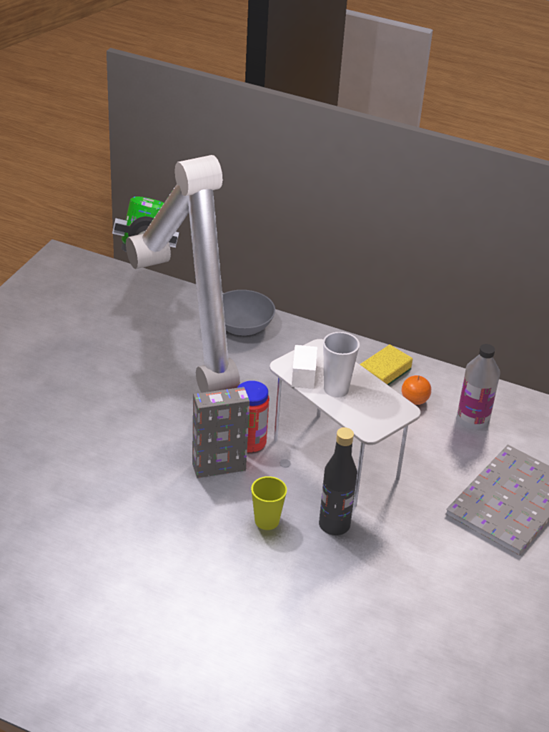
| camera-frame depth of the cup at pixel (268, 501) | 7.5 ft |
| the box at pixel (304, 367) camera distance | 7.7 ft |
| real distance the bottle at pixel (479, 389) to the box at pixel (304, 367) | 1.3 ft |
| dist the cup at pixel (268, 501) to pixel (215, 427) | 0.6 ft |
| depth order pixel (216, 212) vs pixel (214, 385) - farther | Pixel (216, 212) |
